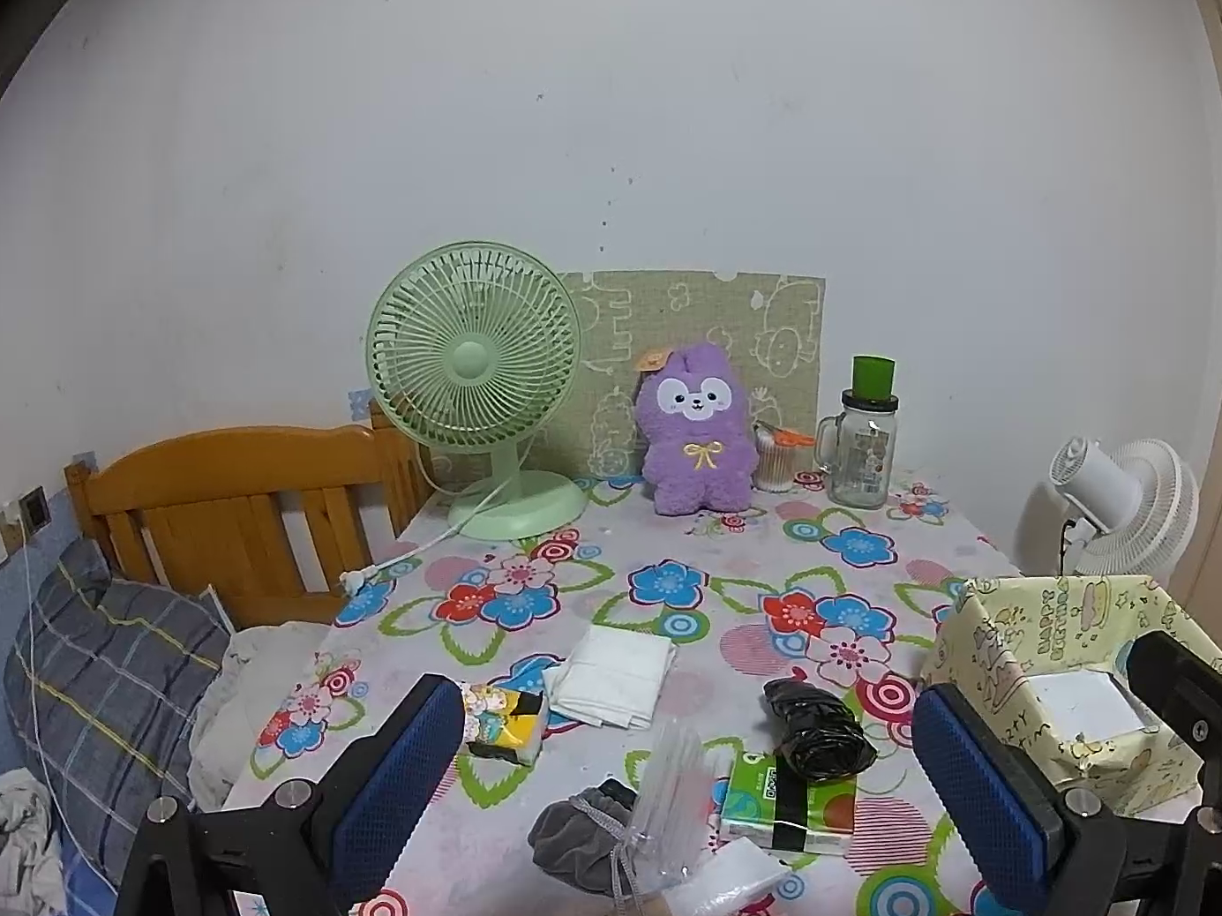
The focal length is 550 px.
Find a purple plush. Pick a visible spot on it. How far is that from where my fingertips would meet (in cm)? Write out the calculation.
Where the fingertips would meet: at (685, 666), depth ~ 13.1 cm
Purple plush: at (698, 440), depth ~ 63.7 cm
Forward = object depth - fingertip depth = 63.7 - 13.1 = 50.6 cm
Right of the fingertips ~ 1.4 cm
Down from the fingertips ~ -13.3 cm
Distance = sqrt(forward**2 + right**2 + down**2) = sqrt(50.6**2 + 1.4**2 + (-13.3)**2) = 52.3 cm
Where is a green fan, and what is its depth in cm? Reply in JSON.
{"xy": [476, 365], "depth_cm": 46.6}
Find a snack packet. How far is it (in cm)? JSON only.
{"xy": [503, 715], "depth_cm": 32.4}
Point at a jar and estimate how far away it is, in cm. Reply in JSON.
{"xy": [865, 449], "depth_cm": 64.6}
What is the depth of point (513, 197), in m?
0.59
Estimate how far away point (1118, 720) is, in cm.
30.4
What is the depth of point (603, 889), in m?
0.22
